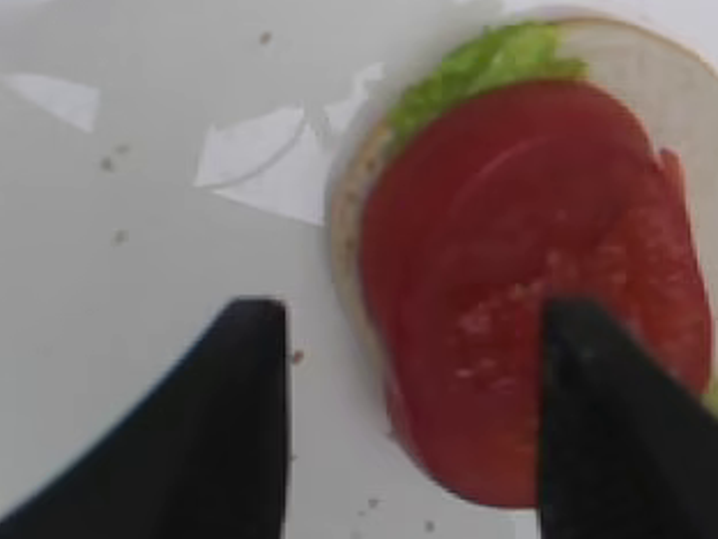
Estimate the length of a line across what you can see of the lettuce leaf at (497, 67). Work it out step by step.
Real span: about 3.4 cm
Endpoints: (392, 109), (557, 44)
Span in the image = sqrt((557 - 392)^2 + (109 - 44)^2) = 177 px
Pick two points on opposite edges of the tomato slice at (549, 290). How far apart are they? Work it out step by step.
Real span: about 6.0 cm
Endpoints: (379, 332), (692, 256)
Span in the image = sqrt((692 - 379)^2 + (332 - 256)^2) = 322 px
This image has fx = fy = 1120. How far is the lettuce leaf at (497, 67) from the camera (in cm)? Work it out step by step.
Depth = focal length * real span / span in the image = 1120 * 3.4 / 177 = 21.5 cm
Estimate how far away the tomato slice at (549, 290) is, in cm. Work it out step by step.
Depth = focal length * real span / span in the image = 1120 * 6.0 / 322 = 20.9 cm
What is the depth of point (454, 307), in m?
0.204
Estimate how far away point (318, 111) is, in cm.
22.2
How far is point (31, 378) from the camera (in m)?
0.226
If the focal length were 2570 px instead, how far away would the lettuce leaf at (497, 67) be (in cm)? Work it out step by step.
Depth = focal length * real span / span in the image = 2570 * 3.4 / 177 = 49.4 cm
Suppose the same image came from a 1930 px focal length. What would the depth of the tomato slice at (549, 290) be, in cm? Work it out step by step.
Depth = focal length * real span / span in the image = 1930 * 6.0 / 322 = 36.0 cm
